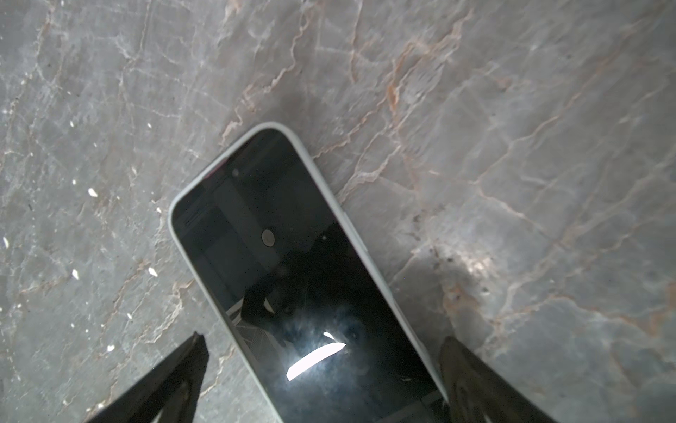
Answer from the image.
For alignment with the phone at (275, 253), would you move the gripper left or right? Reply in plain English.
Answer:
The phone at (275, 253) is positioned to the gripper's left.
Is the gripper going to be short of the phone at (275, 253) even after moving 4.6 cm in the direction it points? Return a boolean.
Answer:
false
